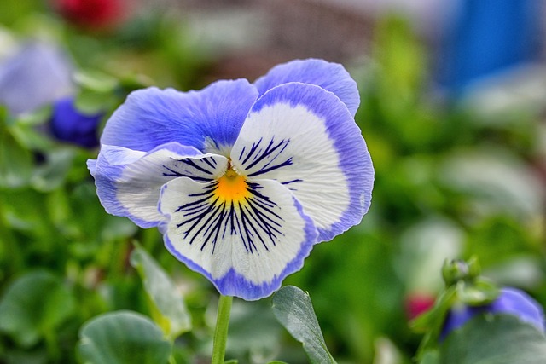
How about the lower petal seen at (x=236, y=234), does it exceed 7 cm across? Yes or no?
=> No
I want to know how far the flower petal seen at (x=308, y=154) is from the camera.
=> 24.5 cm
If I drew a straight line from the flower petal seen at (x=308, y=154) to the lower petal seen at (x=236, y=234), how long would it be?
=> 2.2 cm
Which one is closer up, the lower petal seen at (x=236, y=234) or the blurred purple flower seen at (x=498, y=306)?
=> The lower petal
